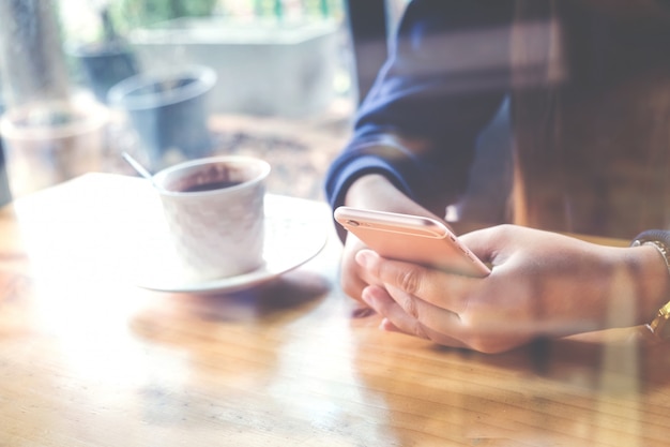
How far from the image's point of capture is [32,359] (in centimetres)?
50

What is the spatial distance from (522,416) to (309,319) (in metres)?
0.18

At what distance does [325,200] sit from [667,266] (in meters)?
0.33

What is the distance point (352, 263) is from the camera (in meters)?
0.54

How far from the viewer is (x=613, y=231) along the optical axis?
32.2 inches

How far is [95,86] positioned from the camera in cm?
239

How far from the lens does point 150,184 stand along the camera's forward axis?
58cm

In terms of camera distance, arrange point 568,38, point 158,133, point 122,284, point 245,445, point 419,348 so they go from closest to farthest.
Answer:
point 245,445 → point 419,348 → point 122,284 → point 568,38 → point 158,133

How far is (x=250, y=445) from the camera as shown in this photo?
39 centimetres

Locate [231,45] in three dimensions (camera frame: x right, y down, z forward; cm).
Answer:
(-33, -57, 226)

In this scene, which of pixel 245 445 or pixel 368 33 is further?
pixel 368 33

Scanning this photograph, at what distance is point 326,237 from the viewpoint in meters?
0.63

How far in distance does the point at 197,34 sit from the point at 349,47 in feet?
4.69

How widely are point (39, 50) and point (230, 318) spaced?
1.48m

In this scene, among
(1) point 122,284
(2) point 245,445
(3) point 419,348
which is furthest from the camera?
(1) point 122,284

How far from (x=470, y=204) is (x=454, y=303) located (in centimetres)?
41

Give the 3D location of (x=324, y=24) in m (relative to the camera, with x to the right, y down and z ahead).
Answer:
(-0.03, -0.66, 2.33)

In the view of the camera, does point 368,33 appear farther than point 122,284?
Yes

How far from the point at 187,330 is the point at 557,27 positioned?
1.75 ft

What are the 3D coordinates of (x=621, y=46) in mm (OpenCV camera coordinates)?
(315, -194, 776)

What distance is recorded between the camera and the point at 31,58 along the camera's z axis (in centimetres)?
176

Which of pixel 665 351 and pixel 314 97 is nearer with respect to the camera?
pixel 665 351

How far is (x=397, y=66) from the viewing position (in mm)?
773
